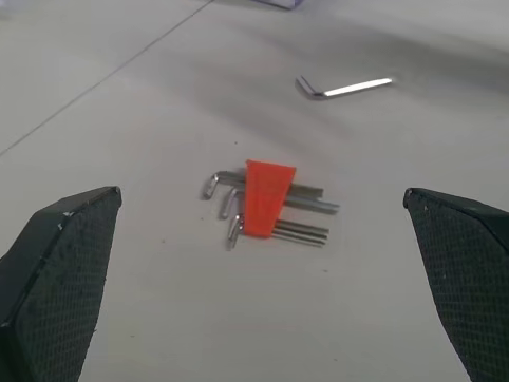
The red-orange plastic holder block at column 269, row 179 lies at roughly 23.7 centimeters from the camera.
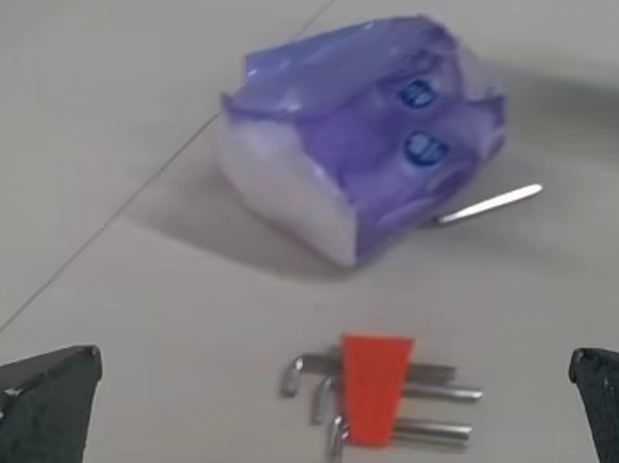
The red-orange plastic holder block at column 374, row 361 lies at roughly 27.4 centimeters from the camera.
